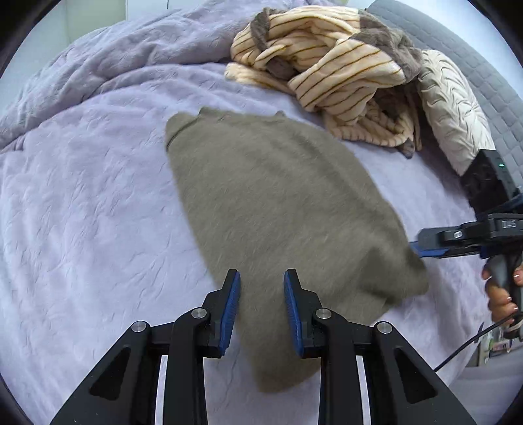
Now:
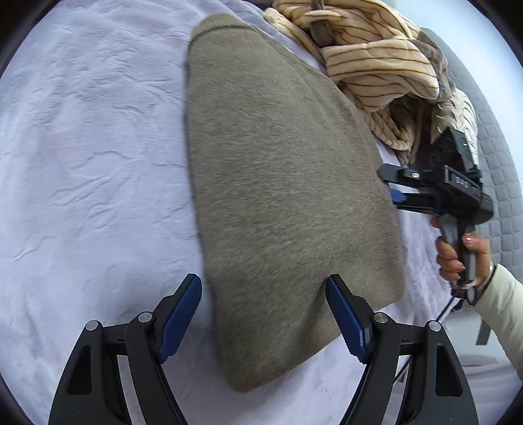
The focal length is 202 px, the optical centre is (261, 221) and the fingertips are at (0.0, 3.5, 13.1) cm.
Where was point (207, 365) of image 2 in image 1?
[240, 382]
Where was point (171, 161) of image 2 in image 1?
[187, 247]
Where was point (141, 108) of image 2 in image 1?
[154, 215]
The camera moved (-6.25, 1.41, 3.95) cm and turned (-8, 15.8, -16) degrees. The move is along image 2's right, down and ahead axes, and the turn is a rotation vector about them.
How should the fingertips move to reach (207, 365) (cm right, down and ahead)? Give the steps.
Match in image 1: (240, 382)
Lens distortion: too large to triangulate
Depth by eye ≈ 11.3 cm
Right of the camera ≈ -3.9 cm
Down from the camera ≈ 10.2 cm
Offset = (right, down, depth) - fingertips = (-3.9, 10.2, 11.3) - (0.0, 3.5, 13.1) = (-3.9, 6.7, -1.8) cm
Is that point where the fingertips would close? no
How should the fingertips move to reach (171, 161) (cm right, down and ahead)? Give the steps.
Match in image 1: (187, 247)
Lens distortion: large, but it mostly cancels out here
Corrected for the turn = (187, 247) rotated by (8, -15.8, 16) degrees = (114, 187)
Shift in x = 114 - 171 = -57 px
Pixels from centre = 114 - 261 = -147 px
Depth = (focal length · move right - pixels from centre · move ahead) / shift = (202 · (-6.25) - (-147) · 3.95) / (-57) = (-1262.5 - (-580.65)) / (-57) = -681.85 / (-57) = 12.0 cm
Right of the camera ≈ -5.9 cm
Down from the camera ≈ -4.0 cm
Offset = (right, down, depth) - fingertips = (-5.9, -4.0, 12.0) - (0.0, 3.5, 13.1) = (-5.9, -7.5, -1.1) cm
Is that point where the fingertips would close? no
